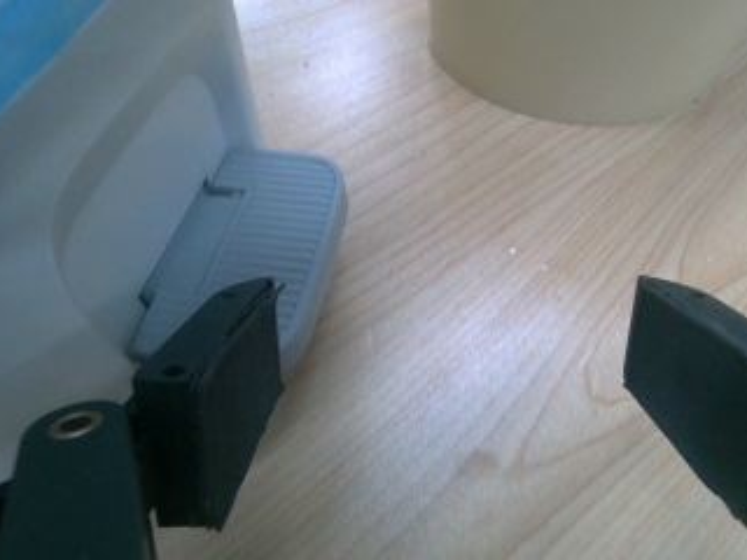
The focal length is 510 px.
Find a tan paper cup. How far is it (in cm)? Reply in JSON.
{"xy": [575, 61], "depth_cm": 18.1}
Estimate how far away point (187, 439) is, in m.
0.066
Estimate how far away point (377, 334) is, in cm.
14.9
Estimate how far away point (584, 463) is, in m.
0.129
